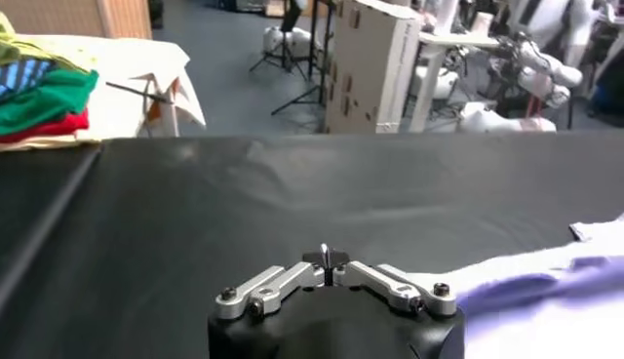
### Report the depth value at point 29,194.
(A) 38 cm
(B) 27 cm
A

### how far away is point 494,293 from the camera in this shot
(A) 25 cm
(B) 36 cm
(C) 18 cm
A

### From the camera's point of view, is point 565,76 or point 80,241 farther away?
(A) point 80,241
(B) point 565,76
B

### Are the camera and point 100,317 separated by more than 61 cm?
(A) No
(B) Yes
A

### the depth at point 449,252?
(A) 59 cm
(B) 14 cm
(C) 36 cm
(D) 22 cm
C

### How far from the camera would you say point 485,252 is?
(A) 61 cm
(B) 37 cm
B

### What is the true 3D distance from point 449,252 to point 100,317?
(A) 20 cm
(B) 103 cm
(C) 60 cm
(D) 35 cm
D

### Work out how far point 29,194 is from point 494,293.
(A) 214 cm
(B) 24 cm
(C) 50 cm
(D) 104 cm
C

